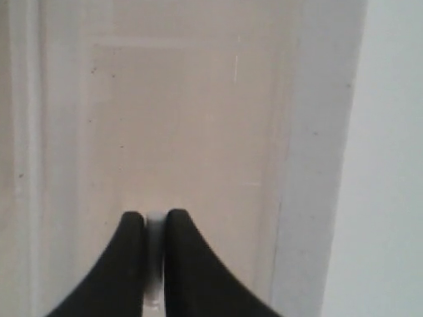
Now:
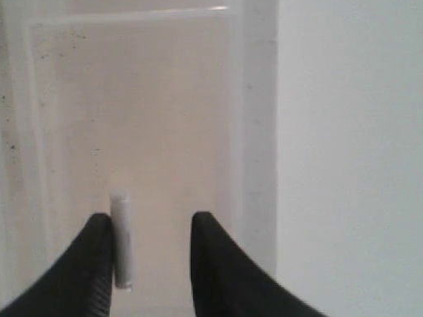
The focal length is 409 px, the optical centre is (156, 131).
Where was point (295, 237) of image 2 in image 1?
[345, 289]
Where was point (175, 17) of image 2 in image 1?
[239, 28]
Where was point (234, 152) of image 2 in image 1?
[289, 188]
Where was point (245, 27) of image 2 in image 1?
[320, 47]
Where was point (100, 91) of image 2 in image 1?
[143, 103]
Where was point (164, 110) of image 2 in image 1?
[213, 131]
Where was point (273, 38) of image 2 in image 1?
[351, 63]
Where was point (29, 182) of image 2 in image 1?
[55, 196]
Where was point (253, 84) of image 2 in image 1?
[321, 113]
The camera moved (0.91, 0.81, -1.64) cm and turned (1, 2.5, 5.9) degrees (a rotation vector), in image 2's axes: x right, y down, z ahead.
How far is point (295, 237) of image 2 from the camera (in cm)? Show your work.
Same point in image 1: (345, 289)
Lens distortion: small
Without the rotation = (345, 289) rotated by (-1, -2.5, -5.9) degrees = (340, 275)
Parallax in x = 340 - 295 = 45 px
Pixels from centre = 340 - 156 = 184 px
Depth = (focal length · move right - pixels from centre · move ahead) / parallax = (409 · 0.91 - 184 · (-1.64)) / 45 = (372.19 - (-301.76)) / 45 = 673.95 / 45 = 15.0 cm
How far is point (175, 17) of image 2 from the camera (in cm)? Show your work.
Same point in image 1: (239, 28)
Lens distortion: small
Without the rotation = (239, 28) rotated by (-1, -2.5, -5.9) degrees = (210, 29)
Parallax in x = 210 - 175 = 35 px
Pixels from centre = 210 - 156 = 54 px
Depth = (focal length · move right - pixels from centre · move ahead) / parallax = (409 · 0.91 - 54 · (-1.64)) / 35 = (372.19 - (-88.56)) / 35 = 460.75 / 35 = 13.2 cm
